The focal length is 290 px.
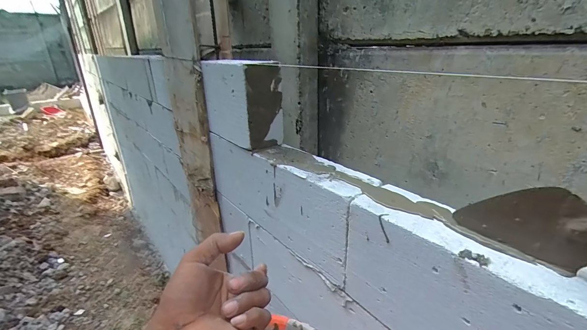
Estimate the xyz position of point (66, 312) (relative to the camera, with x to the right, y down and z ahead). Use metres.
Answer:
(-1.590, 1.029, 2.036)

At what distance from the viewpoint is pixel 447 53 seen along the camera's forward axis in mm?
549

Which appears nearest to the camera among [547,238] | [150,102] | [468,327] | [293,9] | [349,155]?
[547,238]

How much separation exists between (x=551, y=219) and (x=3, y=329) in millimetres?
2749

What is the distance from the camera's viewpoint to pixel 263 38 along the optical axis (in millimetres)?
1004

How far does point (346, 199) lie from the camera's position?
0.477 meters

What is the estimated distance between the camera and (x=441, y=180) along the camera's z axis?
0.628 meters

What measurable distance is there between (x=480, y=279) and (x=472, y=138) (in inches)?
12.59

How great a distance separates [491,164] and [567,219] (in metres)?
0.273

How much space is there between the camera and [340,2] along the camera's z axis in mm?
701

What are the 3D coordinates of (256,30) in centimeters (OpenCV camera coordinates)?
(-13.0, -47.0, 102.0)

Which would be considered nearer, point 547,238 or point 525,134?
point 547,238

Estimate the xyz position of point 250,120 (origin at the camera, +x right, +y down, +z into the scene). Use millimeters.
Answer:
(-98, -101, 657)

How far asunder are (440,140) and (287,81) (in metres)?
0.419

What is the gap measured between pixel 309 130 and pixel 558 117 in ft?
1.821

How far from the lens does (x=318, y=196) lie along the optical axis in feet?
1.735

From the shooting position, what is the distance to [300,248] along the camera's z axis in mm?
626

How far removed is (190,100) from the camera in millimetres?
910

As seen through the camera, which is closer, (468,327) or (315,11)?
(468,327)

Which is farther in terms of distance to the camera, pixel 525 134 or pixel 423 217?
pixel 525 134

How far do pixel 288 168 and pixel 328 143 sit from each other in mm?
313

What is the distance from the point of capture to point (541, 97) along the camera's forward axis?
1.508ft

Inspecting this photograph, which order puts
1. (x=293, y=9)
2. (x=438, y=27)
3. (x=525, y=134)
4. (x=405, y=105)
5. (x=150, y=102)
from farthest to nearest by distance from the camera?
(x=150, y=102)
(x=293, y=9)
(x=405, y=105)
(x=438, y=27)
(x=525, y=134)
